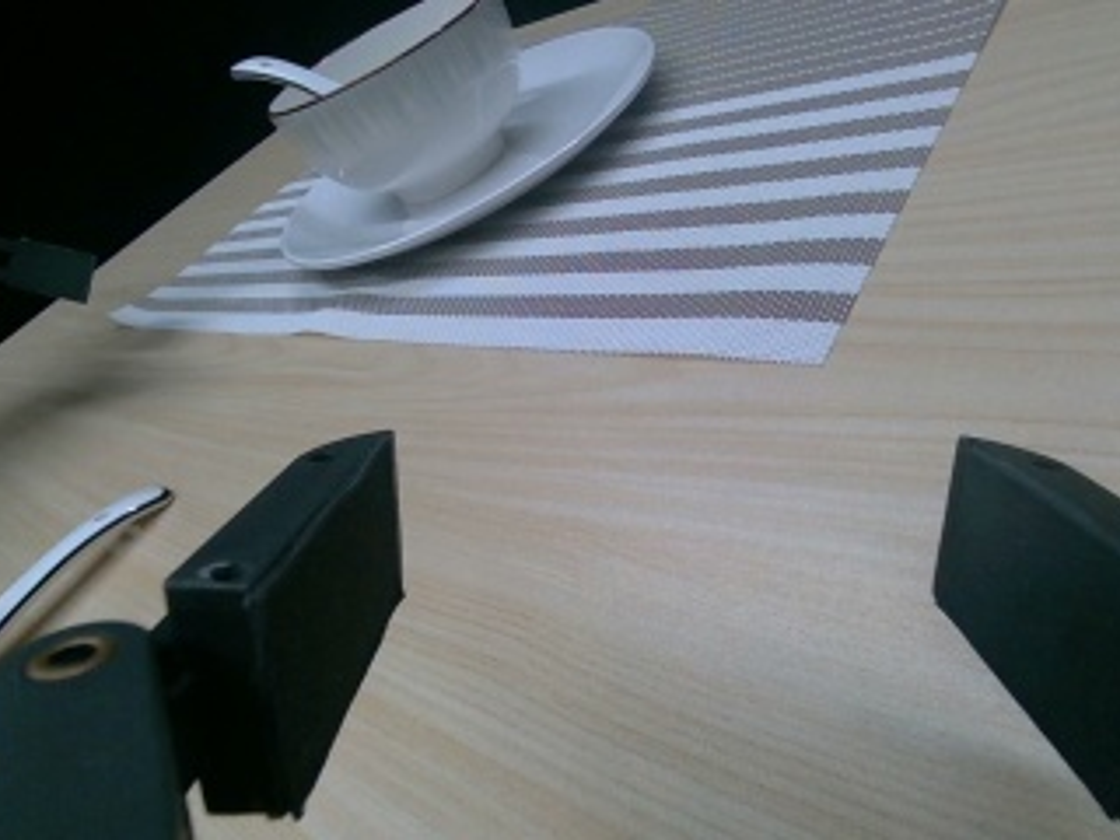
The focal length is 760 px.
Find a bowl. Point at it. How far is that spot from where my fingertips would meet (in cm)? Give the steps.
Where the fingertips would meet: at (654, 463), depth ≈ 11.2 cm
Bowl: at (397, 134), depth ≈ 30.8 cm
Forward = object depth − fingertip depth = 30.8 − 11.2 = 19.6 cm
Right of the fingertips ≈ -8.8 cm
Down from the fingertips ≈ -12.2 cm
Straight-line distance = √(forward² + right² + down²) = √(19.6² + (-8.8)² + (-12.2)²) = 24.7 cm
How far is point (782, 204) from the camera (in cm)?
23.3
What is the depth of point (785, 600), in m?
0.14
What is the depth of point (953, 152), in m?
0.21
